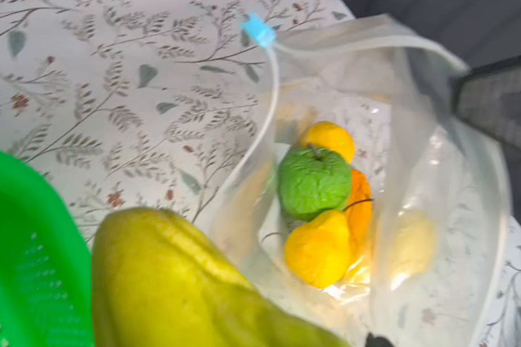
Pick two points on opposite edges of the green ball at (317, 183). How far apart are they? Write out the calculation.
Physical size ≈ 6.5 cm
Opposite edges: (278, 183), (351, 183)
Apparent size = 351 - 278 = 73 px
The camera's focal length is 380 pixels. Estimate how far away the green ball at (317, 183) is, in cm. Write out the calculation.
Distance from the camera = focal length · physical size / apparent size = 380 · 6.5 / 73 = 33.8 cm
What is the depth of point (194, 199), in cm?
35.5
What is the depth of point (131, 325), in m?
0.07
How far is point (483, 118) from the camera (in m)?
0.14
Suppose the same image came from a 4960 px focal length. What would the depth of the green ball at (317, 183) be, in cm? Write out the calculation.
Distance from the camera = focal length · physical size / apparent size = 4960 · 6.5 / 73 = 441.6 cm
